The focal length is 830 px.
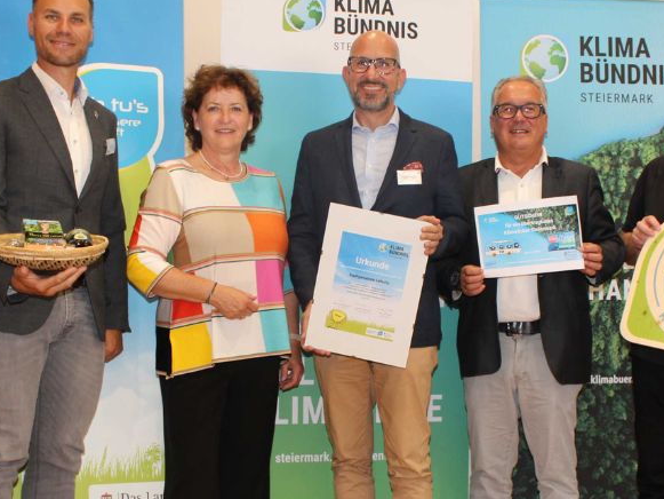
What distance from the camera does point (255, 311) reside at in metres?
2.80

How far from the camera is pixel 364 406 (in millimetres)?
3166

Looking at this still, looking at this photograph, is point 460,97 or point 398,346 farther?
point 460,97

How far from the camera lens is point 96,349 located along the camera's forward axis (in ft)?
8.93

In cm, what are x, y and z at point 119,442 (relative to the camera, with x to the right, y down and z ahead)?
(-87, 79, 334)

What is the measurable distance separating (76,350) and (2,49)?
4.51 feet

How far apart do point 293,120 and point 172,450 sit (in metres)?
1.58

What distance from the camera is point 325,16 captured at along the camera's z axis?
12.1 feet

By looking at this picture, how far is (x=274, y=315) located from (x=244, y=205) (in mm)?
394

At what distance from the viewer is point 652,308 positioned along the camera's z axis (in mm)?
3152

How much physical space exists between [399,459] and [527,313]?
74cm

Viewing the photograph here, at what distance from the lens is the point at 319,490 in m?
3.57

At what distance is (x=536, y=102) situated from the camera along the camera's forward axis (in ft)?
10.8

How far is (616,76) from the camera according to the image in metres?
3.90

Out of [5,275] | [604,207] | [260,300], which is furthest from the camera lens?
[604,207]

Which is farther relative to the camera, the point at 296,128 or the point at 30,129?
the point at 296,128

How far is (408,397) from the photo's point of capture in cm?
308

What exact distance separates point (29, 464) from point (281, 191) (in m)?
1.30

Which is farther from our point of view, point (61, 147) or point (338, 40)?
point (338, 40)

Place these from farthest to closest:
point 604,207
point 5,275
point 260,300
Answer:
point 604,207, point 260,300, point 5,275

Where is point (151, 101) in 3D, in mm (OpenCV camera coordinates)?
(-752, -616, 3426)

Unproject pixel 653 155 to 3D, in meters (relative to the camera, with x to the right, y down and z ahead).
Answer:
(1.46, -0.43, 3.88)

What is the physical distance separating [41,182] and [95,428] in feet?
3.93
